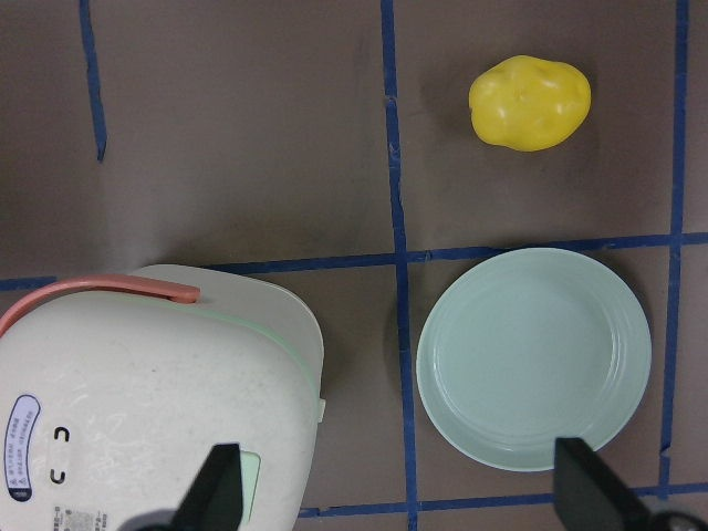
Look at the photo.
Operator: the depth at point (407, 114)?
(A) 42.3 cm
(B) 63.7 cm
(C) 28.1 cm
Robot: A
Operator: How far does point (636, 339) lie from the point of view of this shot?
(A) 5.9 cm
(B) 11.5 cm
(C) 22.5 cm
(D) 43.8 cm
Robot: D
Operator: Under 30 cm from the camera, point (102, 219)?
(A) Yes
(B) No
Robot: B
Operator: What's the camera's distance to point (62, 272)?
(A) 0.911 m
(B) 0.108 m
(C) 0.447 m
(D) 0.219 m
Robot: C
